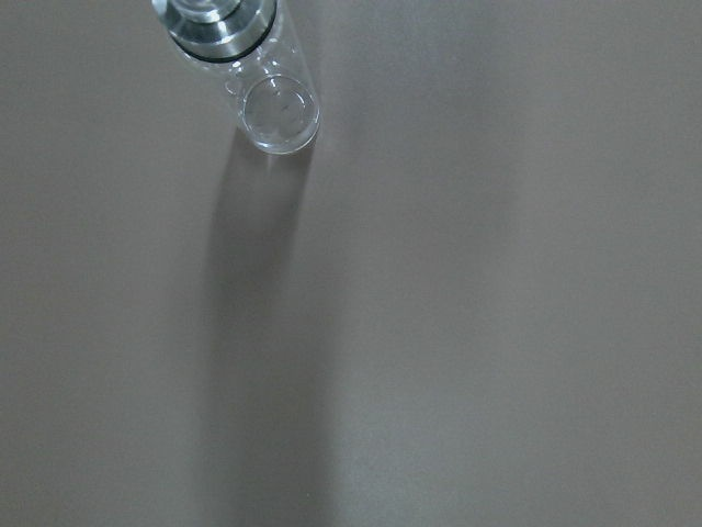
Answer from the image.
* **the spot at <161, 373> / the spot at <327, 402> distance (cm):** 13
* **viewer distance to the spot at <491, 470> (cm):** 37
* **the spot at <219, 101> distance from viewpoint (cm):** 38
